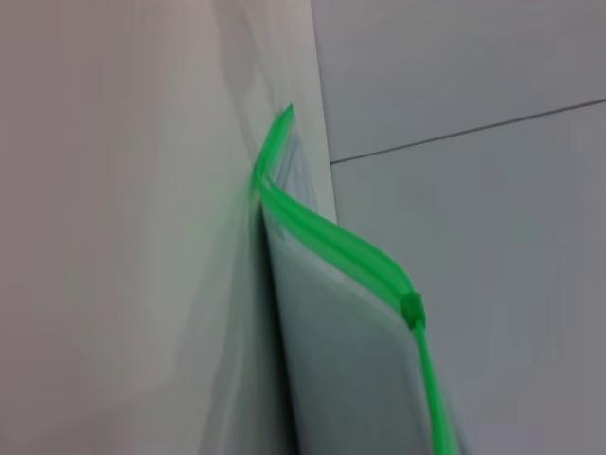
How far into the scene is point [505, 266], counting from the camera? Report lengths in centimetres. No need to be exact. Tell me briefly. Looking through the camera, point [505, 266] is about 49 cm away.
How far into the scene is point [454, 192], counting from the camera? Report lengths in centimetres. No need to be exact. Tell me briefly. Looking through the camera, point [454, 192] is about 52 cm away.
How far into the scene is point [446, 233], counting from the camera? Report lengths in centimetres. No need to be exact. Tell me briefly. Looking through the camera, point [446, 233] is about 51 cm away.
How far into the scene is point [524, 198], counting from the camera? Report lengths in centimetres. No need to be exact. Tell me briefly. Looking through the camera, point [524, 198] is about 50 cm away.
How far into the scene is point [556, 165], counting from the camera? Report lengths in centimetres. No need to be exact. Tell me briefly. Looking through the camera, point [556, 165] is about 50 cm away.
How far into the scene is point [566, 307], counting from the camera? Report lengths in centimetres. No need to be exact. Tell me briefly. Looking through the camera, point [566, 307] is about 47 cm away.
